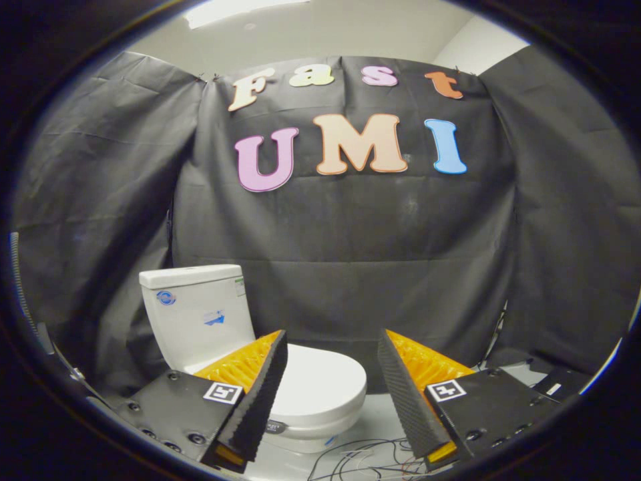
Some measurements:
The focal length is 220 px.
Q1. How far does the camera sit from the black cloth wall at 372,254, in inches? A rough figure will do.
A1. That's 31 inches.

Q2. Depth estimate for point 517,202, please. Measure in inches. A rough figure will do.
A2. Depth: 27 inches.

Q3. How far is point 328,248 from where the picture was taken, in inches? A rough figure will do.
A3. It's about 32 inches away.

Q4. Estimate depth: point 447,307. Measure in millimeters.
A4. Somewhere near 754 millimeters.

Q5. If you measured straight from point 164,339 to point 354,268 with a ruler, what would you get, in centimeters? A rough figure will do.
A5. The distance is about 70 centimeters.

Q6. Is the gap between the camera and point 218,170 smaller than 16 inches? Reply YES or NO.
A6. NO

